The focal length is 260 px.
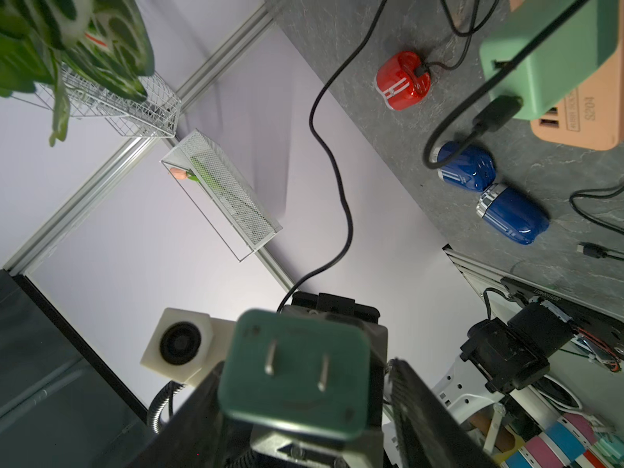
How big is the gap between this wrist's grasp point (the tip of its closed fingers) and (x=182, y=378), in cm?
8.4

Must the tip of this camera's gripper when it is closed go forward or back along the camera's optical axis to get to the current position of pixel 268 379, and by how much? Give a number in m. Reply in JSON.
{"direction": "back", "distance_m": 0.027}

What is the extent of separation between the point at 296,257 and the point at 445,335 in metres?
0.464

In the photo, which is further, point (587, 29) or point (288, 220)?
point (288, 220)

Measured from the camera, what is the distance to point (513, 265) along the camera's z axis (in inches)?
17.20

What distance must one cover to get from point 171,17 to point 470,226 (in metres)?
0.666

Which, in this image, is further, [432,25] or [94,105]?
[94,105]

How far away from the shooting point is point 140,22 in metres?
0.122

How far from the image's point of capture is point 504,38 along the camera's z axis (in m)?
0.114

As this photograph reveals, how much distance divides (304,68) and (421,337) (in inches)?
29.36

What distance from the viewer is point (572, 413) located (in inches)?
24.44

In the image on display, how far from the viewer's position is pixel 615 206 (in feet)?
0.700

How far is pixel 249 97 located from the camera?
2.231 feet

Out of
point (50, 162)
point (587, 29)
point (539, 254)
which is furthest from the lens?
point (50, 162)

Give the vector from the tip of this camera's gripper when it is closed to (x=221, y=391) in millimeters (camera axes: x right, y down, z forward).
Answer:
(-24, -10, -27)

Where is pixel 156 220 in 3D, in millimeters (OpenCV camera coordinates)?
(-431, -35, 723)

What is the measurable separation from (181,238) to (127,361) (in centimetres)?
38.5

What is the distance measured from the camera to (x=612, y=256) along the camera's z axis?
0.811 ft

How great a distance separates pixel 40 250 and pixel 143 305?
30.7 centimetres

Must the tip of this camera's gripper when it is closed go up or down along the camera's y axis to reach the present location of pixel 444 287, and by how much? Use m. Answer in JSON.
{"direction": "down", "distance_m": 0.088}

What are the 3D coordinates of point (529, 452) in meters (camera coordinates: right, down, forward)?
(0.507, 0.475, 0.626)

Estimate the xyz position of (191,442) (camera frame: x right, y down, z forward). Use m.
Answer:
(-0.033, 0.053, 0.072)

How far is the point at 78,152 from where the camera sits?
0.586m

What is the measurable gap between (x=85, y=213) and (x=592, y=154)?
99.0 cm

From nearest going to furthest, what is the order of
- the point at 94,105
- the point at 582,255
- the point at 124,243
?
the point at 582,255
the point at 94,105
the point at 124,243

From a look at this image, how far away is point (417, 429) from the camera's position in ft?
0.269

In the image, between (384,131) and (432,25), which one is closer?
(432,25)
